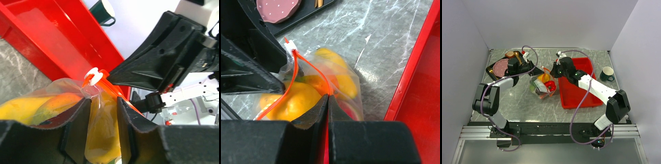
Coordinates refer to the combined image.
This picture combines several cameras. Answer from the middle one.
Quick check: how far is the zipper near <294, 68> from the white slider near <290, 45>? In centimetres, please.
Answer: Approximately 2.6 cm
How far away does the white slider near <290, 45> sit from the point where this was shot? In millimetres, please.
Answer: Approximately 144 mm
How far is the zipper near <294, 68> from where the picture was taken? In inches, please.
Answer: Approximately 6.1 in
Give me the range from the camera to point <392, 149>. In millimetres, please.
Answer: Approximately 30 mm
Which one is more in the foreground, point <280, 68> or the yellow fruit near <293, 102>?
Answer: The yellow fruit near <293, 102>
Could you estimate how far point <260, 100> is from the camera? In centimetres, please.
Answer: Approximately 16.4 cm
